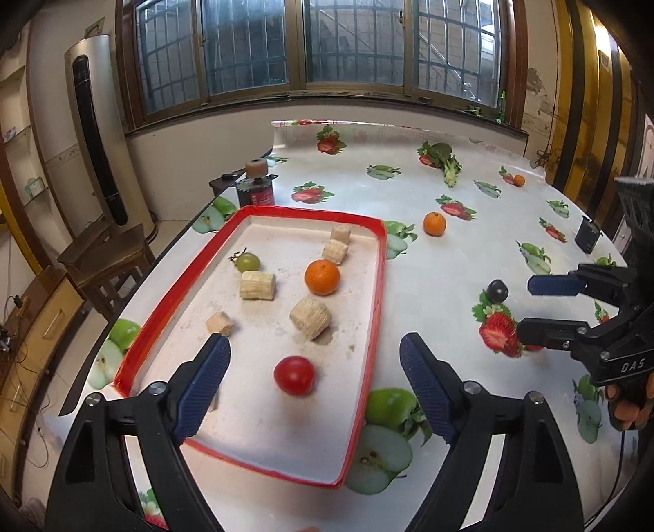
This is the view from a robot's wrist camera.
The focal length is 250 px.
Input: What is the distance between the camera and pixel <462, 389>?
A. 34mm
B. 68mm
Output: B
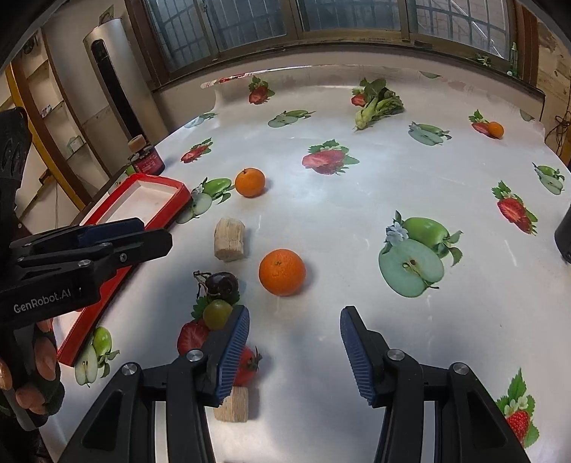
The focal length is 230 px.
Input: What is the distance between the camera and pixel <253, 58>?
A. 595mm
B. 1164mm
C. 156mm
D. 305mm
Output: B
